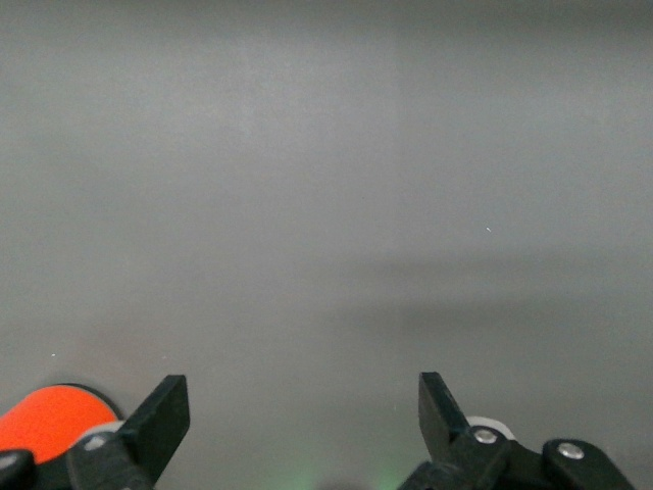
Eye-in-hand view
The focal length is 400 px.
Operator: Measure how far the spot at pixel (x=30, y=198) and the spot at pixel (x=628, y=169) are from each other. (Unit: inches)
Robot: 34.6
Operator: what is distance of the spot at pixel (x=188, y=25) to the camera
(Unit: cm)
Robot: 53.3
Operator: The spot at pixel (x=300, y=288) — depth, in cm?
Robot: 60.9
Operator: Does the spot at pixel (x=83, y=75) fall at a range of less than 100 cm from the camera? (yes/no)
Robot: Yes.
